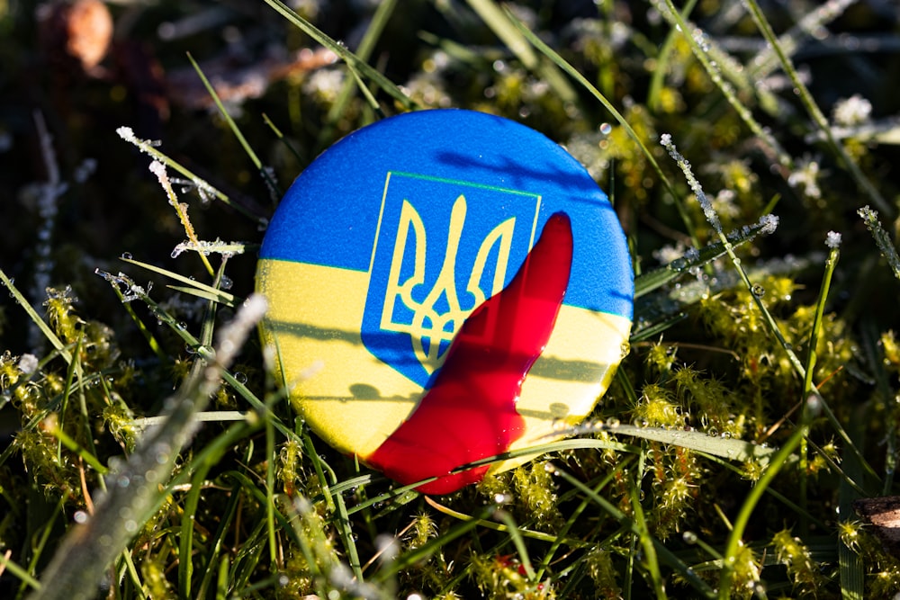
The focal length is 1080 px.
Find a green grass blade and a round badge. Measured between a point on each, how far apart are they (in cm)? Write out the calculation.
Green grass blade: pixel (612, 112), depth ≈ 12.1 cm
Round badge: pixel (445, 293), depth ≈ 12.1 cm
Gap across the image ≈ 2.8 cm
Depth gap = 12.1 - 12.1 = 0.0 cm
Straight-line distance = sqrt(gap across the image^2 + depth gap^2) = sqrt(2.8^2 + 0.0^2) = 2.8 cm
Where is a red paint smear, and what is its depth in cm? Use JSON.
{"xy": [484, 374], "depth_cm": 11.9}
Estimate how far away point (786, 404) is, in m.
0.13
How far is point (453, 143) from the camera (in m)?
0.13
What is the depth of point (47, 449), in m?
0.12
